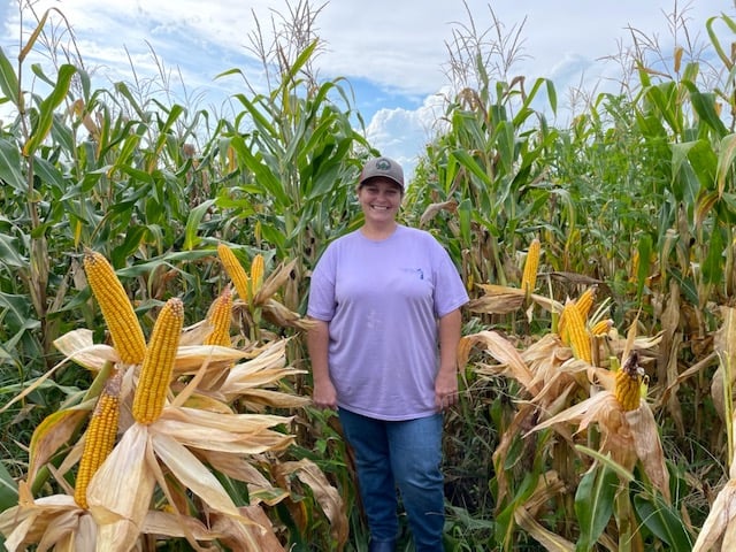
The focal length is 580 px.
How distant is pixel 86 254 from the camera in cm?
175

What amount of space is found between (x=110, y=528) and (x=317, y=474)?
4.94ft

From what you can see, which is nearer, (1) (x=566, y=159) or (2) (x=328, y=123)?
(2) (x=328, y=123)

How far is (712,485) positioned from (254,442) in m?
2.90

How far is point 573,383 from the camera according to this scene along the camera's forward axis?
246cm

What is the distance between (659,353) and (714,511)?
2281mm

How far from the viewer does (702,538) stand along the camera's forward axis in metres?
1.45

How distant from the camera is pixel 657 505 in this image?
2.05 meters

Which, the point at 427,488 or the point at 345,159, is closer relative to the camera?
the point at 427,488

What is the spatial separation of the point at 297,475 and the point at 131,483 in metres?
1.48

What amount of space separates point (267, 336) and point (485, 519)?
1895 millimetres

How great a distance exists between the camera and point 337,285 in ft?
11.1

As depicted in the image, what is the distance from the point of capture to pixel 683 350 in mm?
3871

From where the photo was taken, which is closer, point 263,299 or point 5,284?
point 263,299

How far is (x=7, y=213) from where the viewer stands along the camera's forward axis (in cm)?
470

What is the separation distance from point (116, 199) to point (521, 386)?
296 cm

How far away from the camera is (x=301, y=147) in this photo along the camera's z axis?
12.4 feet

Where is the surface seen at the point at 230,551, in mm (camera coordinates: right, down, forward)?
(-531, 1065, 2242)

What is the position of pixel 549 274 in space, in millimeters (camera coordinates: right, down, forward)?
(1149, -11, 3678)

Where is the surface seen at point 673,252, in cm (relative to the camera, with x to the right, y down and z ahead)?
(195, -15, 371)

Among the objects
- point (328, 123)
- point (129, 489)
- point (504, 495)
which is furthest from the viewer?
point (328, 123)

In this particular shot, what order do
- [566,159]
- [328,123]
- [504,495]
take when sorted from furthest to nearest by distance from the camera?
[566,159]
[328,123]
[504,495]

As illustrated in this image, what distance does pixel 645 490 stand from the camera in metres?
2.06
